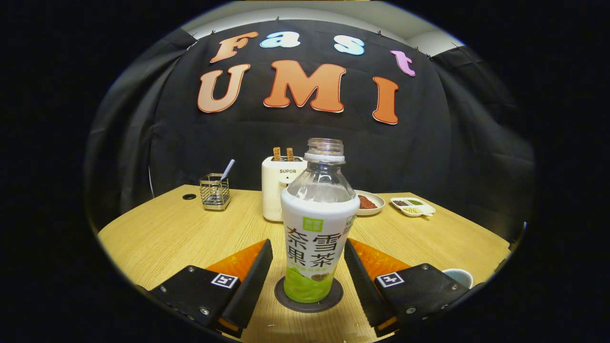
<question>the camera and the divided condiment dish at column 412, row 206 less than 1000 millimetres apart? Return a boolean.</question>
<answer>true</answer>
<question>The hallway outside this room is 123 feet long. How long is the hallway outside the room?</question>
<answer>The hallway is 123 feet long.</answer>
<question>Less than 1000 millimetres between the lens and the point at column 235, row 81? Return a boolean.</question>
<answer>true</answer>
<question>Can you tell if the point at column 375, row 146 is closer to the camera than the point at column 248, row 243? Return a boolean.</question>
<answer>false</answer>
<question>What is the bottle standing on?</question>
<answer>The bottle is standing on a round dark coaster on the table.</answer>
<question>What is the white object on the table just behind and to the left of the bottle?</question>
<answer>A toaster</answer>
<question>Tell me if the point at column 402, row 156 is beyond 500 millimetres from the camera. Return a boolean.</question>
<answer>true</answer>
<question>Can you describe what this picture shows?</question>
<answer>A fisheye view shows two gripper jaws on either side of a drink bottle on a wooden table, with kitchen items behind it and colourful letters on a black curtain.</answer>
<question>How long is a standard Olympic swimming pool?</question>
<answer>A standard Olympic swimming pool is 50 metres long.</answer>
